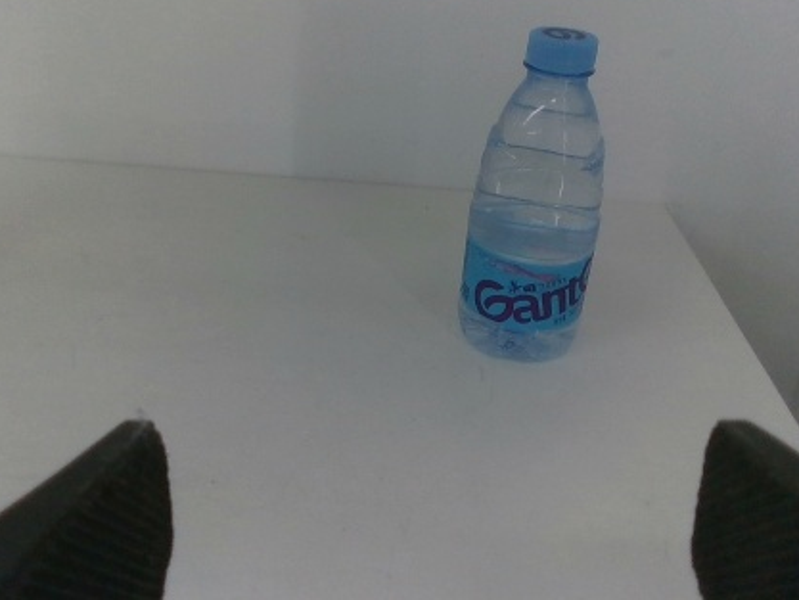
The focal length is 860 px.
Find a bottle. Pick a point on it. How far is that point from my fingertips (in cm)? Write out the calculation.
Where the fingertips would meet: at (429, 493), depth ≈ 11.9 cm
Bottle: at (535, 206), depth ≈ 40.6 cm
Ahead = object depth - fingertip depth = 40.6 - 11.9 = 28.7 cm
Right of the fingertips ≈ 6.7 cm
Down from the fingertips ≈ -5.7 cm
Total distance = √(ahead² + right² + down²) = √(28.7² + 6.7² + (-5.7)²) = 30.0 cm
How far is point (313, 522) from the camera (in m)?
0.335
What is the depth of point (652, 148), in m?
0.615
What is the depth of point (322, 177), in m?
0.630
